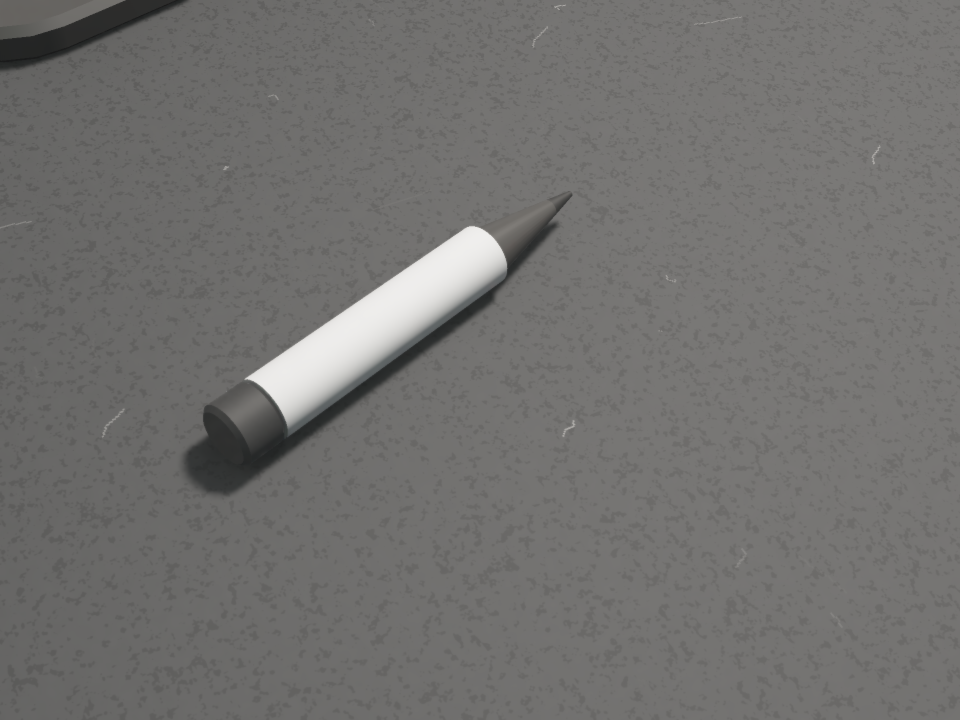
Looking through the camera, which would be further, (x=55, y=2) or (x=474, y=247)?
(x=55, y=2)

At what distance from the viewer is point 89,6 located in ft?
1.04

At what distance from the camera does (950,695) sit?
0.23 metres

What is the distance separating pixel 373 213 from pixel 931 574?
0.14 m

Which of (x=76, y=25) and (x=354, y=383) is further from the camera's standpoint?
(x=76, y=25)

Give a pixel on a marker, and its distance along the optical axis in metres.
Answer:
[369, 335], 0.255 metres

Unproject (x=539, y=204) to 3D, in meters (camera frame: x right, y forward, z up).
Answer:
(0.013, 0.287, 0.034)

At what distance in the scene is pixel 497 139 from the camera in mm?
313

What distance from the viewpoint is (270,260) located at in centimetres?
28.2

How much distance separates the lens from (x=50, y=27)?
313mm

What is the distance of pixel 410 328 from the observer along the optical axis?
0.26 meters

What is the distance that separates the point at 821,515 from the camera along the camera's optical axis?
252 mm

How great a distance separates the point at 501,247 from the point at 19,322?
98 millimetres

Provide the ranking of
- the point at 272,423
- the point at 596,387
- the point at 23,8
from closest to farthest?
the point at 272,423 → the point at 596,387 → the point at 23,8

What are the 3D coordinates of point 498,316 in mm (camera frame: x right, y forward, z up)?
(4, 277, 9)

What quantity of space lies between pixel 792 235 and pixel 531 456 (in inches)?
3.51

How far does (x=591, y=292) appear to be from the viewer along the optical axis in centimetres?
28.4
